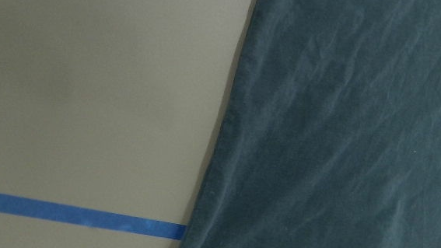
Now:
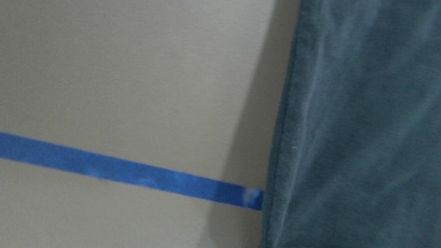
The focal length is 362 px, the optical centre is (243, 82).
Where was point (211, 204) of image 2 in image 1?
[171, 241]
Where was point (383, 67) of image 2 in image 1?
[299, 135]
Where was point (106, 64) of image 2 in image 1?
[97, 146]
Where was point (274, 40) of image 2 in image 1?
[219, 121]
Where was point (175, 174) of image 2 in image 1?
[145, 221]
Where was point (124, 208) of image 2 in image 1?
[107, 247]
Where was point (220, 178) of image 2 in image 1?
[180, 222]
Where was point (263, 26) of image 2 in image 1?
[210, 111]
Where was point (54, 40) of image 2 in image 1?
[61, 132]
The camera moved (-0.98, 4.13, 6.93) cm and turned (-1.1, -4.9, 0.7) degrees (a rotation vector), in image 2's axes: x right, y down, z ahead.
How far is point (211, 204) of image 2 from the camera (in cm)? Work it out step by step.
Match in image 1: (171, 241)
Lens distortion: small
With the camera's turn undone = (171, 241) rotated by (1.1, 4.9, -0.7) degrees = (205, 231)
Disparity in y = 231 - 204 = 27 px
Pixels from centre = 231 - 82 = 149 px
Depth = (focal length · move down - pixels from centre · move ahead) / disparity = (362 · 4.13 - 149 · 6.93) / 27 = (1495.06 - 1032.57) / 27 = 462.49 / 27 = 17.1 cm
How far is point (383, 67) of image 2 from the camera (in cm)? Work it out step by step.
Match in image 1: (299, 135)
Lens distortion: small
With the camera's turn undone = (299, 135) rotated by (1.1, 4.9, -0.7) degrees = (332, 128)
Disparity in y = 128 - 67 = 61 px
Pixels from centre = 128 - 82 = 46 px
Depth = (focal length · move down - pixels from centre · move ahead) / disparity = (362 · 4.13 - 46 · 6.93) / 61 = (1495.06 - 318.78) / 61 = 1176.28 / 61 = 19.3 cm
